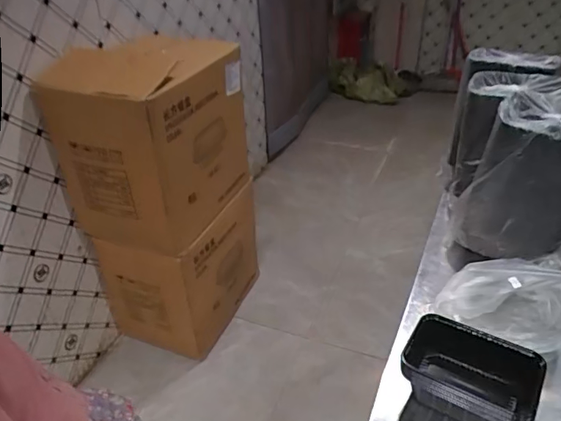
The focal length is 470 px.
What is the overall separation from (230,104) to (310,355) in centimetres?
97.0

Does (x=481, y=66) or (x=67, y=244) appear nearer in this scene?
(x=481, y=66)

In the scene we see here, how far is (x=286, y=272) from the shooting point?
6.919 ft

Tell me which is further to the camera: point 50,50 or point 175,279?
point 175,279

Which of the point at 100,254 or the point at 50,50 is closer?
the point at 50,50

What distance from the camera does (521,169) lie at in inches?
32.79

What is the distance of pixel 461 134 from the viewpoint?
104.9 cm

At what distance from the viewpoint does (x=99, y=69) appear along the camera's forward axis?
4.137 feet

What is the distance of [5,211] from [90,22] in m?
0.583

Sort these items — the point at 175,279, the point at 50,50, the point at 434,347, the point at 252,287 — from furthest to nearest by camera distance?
the point at 252,287
the point at 175,279
the point at 50,50
the point at 434,347

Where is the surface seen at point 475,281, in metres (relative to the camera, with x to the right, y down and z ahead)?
(0.329, 0.119, 0.798)

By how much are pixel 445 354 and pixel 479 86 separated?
1.826ft

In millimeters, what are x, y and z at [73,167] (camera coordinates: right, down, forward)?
(-588, -120, 1340)

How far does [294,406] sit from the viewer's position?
1.622 m

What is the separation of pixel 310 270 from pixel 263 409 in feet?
2.185

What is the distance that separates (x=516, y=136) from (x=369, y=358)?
1.155m

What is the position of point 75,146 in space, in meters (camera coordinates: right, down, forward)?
(-0.563, -0.175, 1.298)

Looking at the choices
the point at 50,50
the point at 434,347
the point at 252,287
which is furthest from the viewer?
the point at 252,287

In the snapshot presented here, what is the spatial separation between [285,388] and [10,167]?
1137 mm

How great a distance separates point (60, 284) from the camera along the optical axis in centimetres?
153.6

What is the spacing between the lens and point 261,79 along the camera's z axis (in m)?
2.398

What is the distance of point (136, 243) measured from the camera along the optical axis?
1478mm

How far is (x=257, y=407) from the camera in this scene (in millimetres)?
1647
